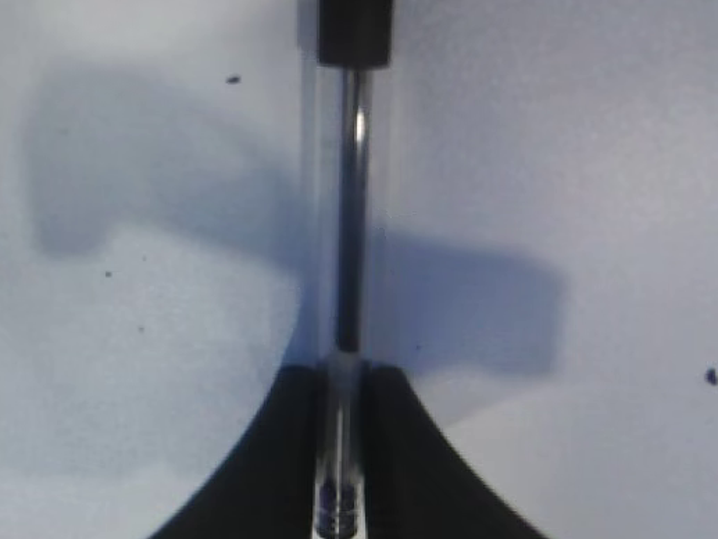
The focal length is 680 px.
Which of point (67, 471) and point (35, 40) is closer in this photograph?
point (35, 40)

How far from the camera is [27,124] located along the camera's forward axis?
0.096 m

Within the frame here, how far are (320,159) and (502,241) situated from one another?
0.103ft

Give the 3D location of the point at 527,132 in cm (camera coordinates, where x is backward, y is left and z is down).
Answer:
(-10.1, -2.5, -2.0)

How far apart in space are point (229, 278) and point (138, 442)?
36 mm

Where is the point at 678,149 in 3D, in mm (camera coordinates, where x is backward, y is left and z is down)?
(-103, -47, -18)

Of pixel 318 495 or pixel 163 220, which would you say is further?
pixel 318 495

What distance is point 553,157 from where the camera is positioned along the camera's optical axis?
0.103m

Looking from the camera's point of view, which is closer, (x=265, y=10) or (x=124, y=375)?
(x=265, y=10)

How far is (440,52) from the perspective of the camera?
0.096 meters

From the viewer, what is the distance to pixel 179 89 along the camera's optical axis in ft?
0.313

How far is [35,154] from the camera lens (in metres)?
0.098

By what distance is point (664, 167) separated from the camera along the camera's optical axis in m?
0.104

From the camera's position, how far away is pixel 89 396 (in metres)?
0.115

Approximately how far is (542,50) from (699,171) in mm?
31

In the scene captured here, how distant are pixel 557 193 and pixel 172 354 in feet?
0.218

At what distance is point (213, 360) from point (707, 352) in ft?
0.269

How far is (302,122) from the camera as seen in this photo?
0.322ft

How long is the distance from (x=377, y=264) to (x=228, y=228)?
0.024 metres

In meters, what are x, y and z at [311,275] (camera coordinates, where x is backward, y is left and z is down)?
(-0.108, 0.008, 0.001)

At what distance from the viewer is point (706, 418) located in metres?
0.123
